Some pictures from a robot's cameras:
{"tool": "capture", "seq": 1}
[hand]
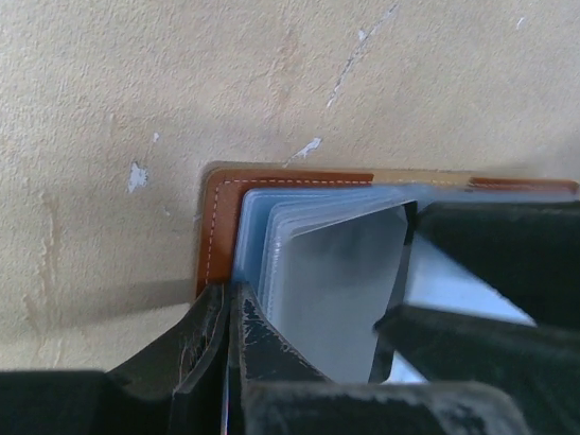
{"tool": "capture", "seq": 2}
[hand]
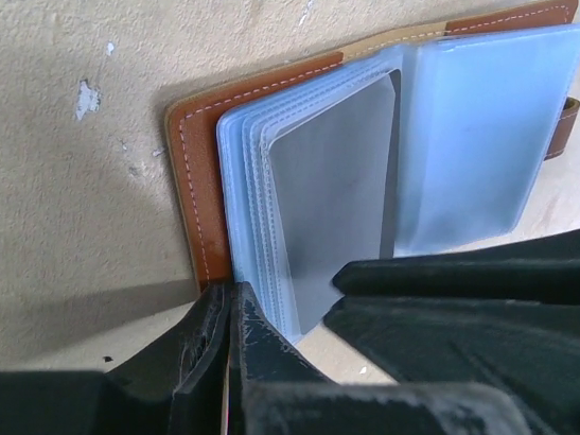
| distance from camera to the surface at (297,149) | 13 cm. |
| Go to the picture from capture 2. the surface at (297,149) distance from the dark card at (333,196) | 3 cm. |
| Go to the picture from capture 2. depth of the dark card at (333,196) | 15 cm. |
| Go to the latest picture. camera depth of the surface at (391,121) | 16 cm. |
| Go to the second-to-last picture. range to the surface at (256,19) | 12 cm. |
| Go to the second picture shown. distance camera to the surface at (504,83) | 16 cm. |
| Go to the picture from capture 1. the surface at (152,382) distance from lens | 7 cm. |
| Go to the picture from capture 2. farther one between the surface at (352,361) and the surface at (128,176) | The surface at (352,361). |
